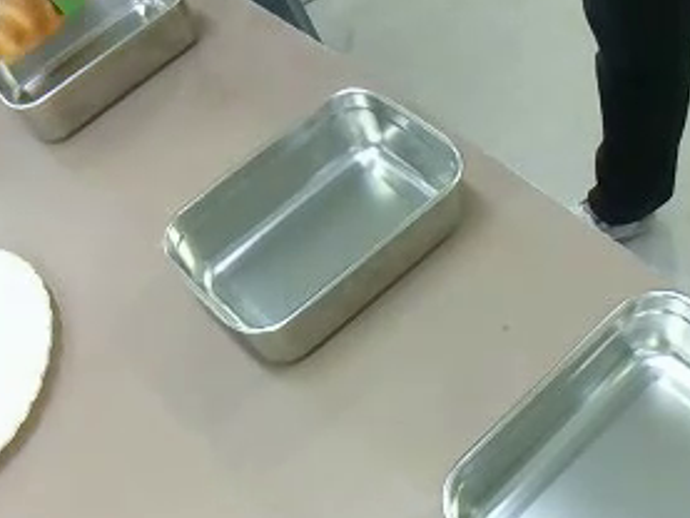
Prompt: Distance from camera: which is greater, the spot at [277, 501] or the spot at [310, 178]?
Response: It's the spot at [310, 178].

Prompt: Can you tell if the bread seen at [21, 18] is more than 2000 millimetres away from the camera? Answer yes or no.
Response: no

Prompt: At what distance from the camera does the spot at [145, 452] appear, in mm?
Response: Approximately 556 millimetres.

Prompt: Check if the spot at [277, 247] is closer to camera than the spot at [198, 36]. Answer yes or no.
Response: yes

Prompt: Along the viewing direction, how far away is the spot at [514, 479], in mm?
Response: 478 millimetres or so.

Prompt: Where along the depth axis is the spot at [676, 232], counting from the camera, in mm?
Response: About 1572 millimetres from the camera.

